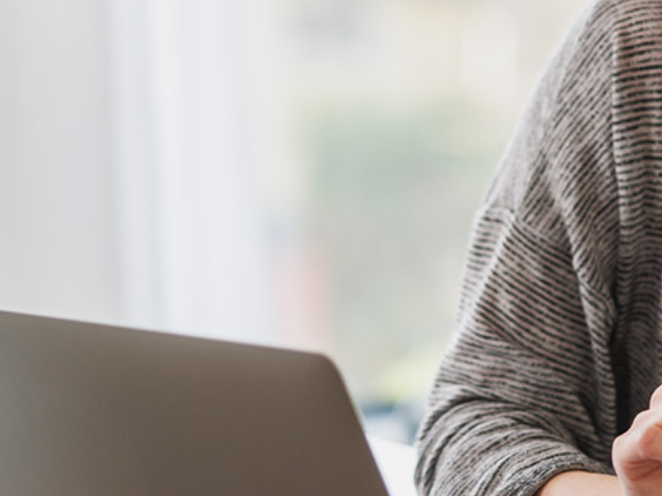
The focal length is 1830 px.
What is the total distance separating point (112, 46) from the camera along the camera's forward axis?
2720 millimetres

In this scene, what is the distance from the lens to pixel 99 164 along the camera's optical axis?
8.95 feet

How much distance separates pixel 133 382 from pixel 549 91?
0.69 metres

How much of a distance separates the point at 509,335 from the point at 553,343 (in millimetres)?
39

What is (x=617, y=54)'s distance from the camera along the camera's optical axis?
4.87 ft

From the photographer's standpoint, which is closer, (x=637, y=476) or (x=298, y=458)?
(x=298, y=458)

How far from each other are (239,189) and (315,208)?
418 millimetres

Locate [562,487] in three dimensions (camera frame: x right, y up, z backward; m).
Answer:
(0.15, -0.16, -1.18)

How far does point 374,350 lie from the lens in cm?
324

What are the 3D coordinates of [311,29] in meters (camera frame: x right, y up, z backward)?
(-0.03, 0.38, -3.18)

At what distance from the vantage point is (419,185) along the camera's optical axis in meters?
3.21

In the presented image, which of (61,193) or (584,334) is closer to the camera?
(584,334)

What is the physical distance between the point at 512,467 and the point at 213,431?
367 millimetres

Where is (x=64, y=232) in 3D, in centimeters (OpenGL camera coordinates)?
(-38, 2, -272)

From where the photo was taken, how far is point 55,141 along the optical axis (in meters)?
2.70

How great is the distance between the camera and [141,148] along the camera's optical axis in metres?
2.75

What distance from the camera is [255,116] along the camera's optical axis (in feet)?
10.3

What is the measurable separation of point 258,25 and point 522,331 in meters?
1.86

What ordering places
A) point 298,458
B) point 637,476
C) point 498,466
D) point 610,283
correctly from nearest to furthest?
point 298,458, point 637,476, point 498,466, point 610,283

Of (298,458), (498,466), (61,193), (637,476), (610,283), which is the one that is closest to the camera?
(298,458)

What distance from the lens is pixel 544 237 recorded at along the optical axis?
1446 millimetres

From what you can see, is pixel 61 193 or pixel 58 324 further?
pixel 61 193

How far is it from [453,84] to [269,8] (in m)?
0.34
